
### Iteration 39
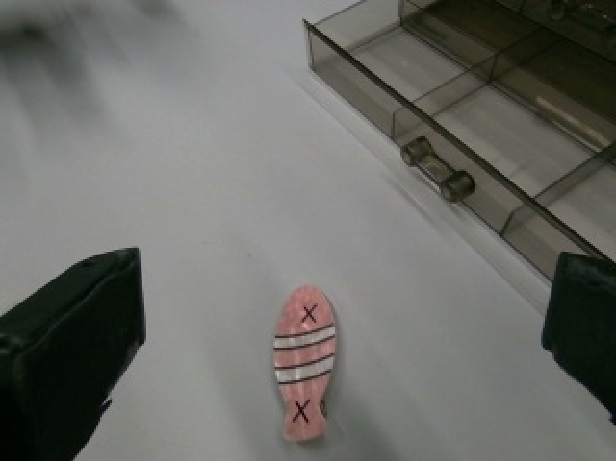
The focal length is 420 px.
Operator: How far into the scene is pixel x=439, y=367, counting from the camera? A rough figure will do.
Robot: 15 cm
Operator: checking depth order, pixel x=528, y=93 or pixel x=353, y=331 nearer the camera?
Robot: Pixel x=353, y=331

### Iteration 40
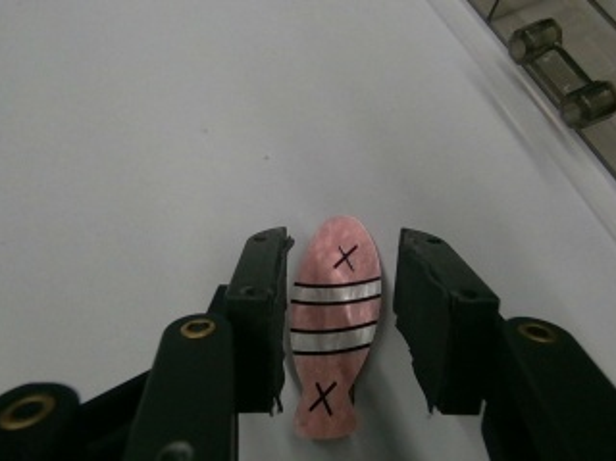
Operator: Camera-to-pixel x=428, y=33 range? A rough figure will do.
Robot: 14 cm
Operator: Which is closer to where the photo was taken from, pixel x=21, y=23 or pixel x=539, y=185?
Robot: Pixel x=539, y=185
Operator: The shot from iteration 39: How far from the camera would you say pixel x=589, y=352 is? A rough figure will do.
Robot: 8 cm

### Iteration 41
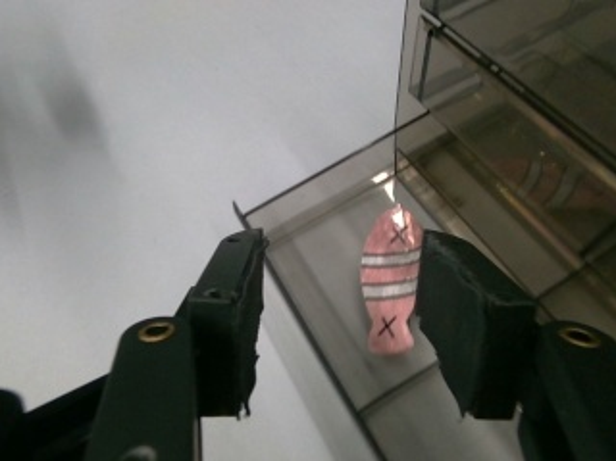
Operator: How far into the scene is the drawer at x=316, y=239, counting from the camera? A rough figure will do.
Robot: 17 cm
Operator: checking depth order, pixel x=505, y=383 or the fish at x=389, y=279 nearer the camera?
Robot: Pixel x=505, y=383

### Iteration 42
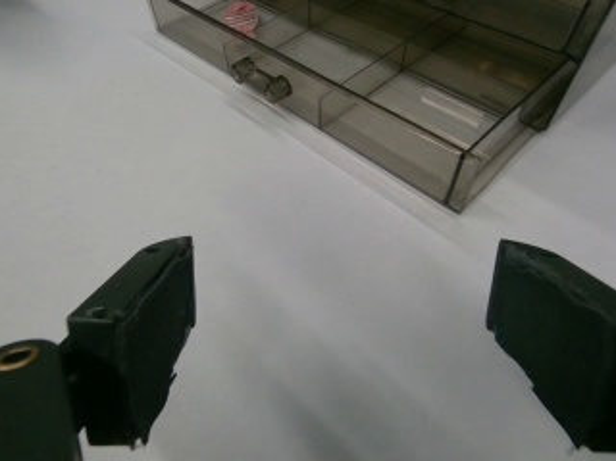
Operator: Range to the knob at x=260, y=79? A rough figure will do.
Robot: 21 cm
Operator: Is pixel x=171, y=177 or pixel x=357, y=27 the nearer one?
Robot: Pixel x=171, y=177
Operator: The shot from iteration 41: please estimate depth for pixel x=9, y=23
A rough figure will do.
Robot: 28 cm
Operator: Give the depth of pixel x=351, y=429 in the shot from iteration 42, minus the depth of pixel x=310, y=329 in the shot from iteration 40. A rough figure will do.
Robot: 2 cm
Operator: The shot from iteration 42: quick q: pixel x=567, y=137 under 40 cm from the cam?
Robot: Yes
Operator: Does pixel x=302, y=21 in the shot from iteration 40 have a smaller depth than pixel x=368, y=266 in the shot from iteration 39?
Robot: Yes
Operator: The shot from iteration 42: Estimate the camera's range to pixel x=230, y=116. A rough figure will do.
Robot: 21 cm
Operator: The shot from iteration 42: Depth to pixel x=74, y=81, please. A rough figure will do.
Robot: 24 cm
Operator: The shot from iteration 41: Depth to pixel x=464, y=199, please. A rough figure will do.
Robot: 17 cm
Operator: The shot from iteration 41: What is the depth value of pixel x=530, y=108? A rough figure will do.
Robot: 11 cm
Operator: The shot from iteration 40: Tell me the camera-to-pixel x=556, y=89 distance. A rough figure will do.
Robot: 12 cm
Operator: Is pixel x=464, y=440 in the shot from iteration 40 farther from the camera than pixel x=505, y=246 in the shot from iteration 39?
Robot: No
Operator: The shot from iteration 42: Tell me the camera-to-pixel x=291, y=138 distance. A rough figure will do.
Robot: 20 cm
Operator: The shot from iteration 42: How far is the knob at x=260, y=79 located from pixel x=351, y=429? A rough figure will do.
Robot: 16 cm
